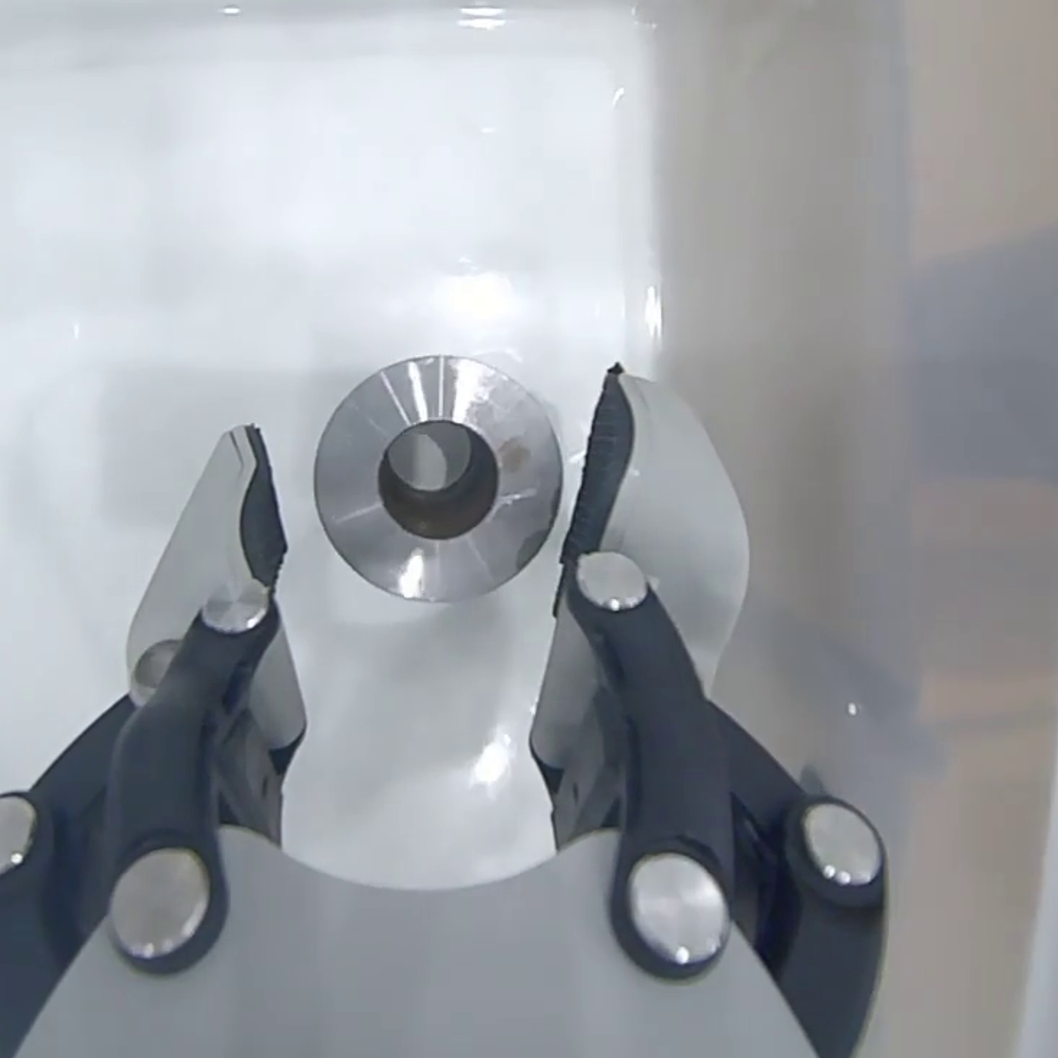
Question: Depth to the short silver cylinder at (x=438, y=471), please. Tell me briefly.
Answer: Depth: 10.9 cm.

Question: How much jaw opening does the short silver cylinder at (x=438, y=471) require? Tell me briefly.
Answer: It measures about 3.8 cm.

